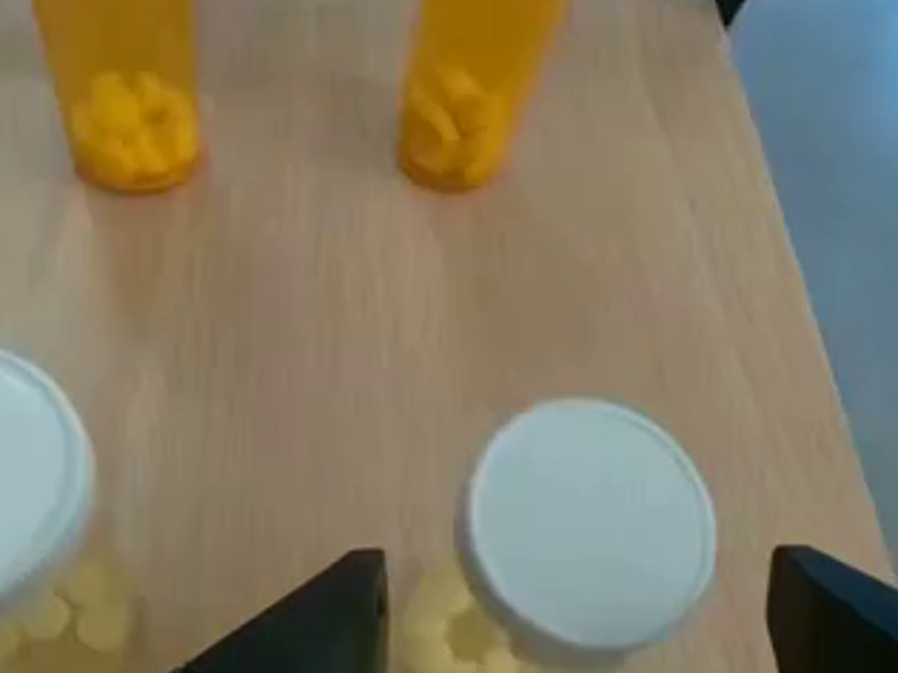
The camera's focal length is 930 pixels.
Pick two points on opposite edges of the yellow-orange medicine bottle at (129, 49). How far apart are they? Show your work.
Actual size ≈ 2.2 cm
Opposite edges: (46, 52), (191, 47)
Size in the image = √((191 - 46)² + (52 - 47)²) = 145 px
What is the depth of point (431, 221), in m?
0.18
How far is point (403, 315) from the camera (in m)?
0.17
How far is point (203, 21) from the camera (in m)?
0.18
